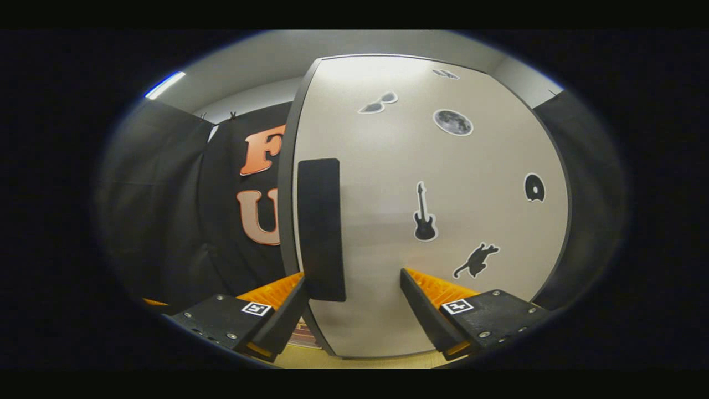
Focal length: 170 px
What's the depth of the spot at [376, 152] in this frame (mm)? 153 millimeters or so.
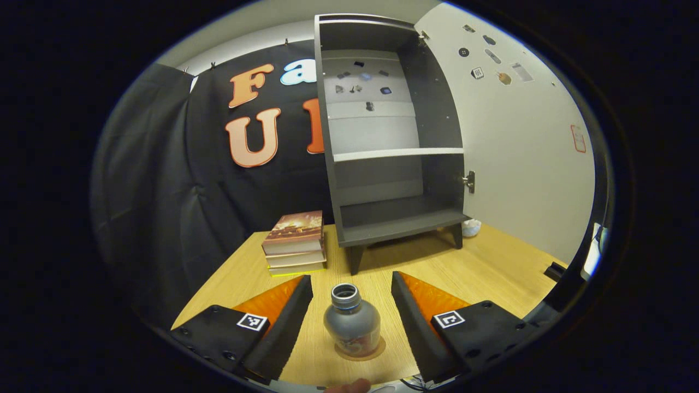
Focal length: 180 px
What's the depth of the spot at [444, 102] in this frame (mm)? 411 millimeters or so.
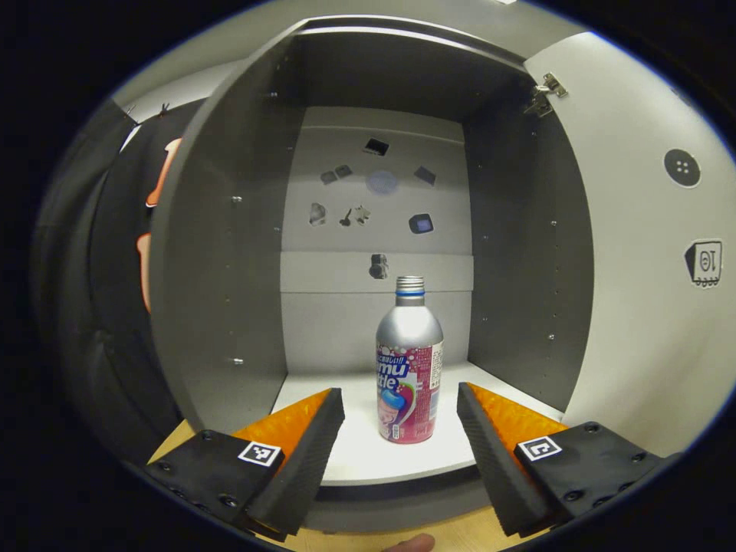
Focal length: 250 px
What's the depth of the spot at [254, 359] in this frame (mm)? 256 millimeters or so.
